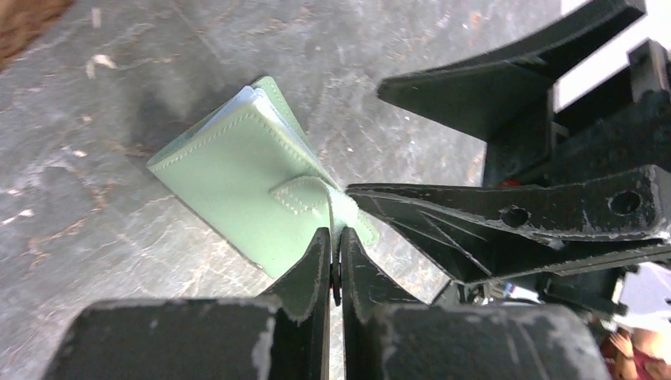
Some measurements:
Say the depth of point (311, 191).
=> about 15.9 cm
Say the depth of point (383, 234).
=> about 30.8 cm
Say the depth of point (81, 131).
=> about 14.9 cm
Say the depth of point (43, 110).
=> about 13.9 cm
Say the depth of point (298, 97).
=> about 22.1 cm
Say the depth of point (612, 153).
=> about 12.9 cm
